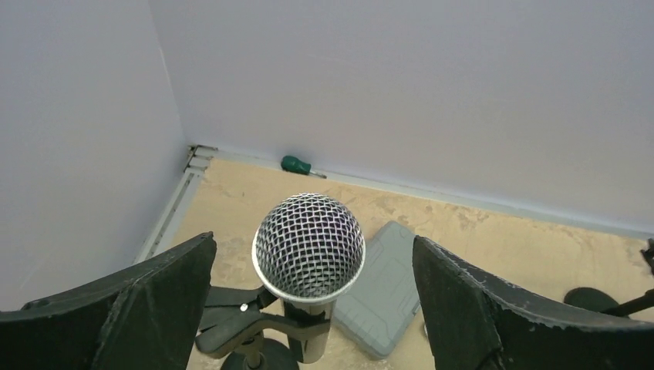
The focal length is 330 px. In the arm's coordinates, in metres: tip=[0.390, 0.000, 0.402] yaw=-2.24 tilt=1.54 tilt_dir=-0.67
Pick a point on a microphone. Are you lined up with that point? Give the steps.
Microphone: at (308, 245)
Going straight down, the gripper lands at: (314, 242)
Gap right in the image: about -0.002 m
Gap up in the image: about -0.004 m
Image right, in the arm's axes = (cos(yaw), sin(yaw)) = (cos(-2.24), sin(-2.24)) = (-0.620, -0.784)
Image up, in the arm's axes = (-sin(yaw), cos(yaw)) = (0.784, -0.620)
Move = gap right * image right + gap up * image up = -0.002 * (-0.620, -0.784) + (-0.004) * (0.784, -0.620) = (-0.002, 0.004) m
Goal = tip + move = (0.390, 0.000) + (-0.002, 0.004) = (0.388, 0.004) m
Length of the move = sqrt((-0.002)^2 + 0.004^2) = 0.004 m
Lined up (within 0.02 m)? 0.004 < 0.02, so yes
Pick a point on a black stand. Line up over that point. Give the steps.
Black stand: at (232, 319)
Going straight down, the gripper lands at: (314, 242)
Gap right in the image: about -0.041 m
Gap up in the image: about -0.012 m
Image right, in the arm's axes = (cos(yaw), sin(yaw)) = (cos(-2.24), sin(-2.24)) = (-0.620, -0.784)
Image up, in the arm's axes = (-sin(yaw), cos(yaw)) = (0.784, -0.620)
Move = gap right * image right + gap up * image up = -0.041 * (-0.620, -0.784) + (-0.012) * (0.784, -0.620) = (0.016, 0.040) m
Goal = tip + move = (0.390, 0.000) + (0.016, 0.040) = (0.406, 0.040) m
Length of the move = sqrt(0.016^2 + 0.040^2) = 0.043 m
Lined up before the move (within 0.02 m)? 0.043 >= 0.02, so no
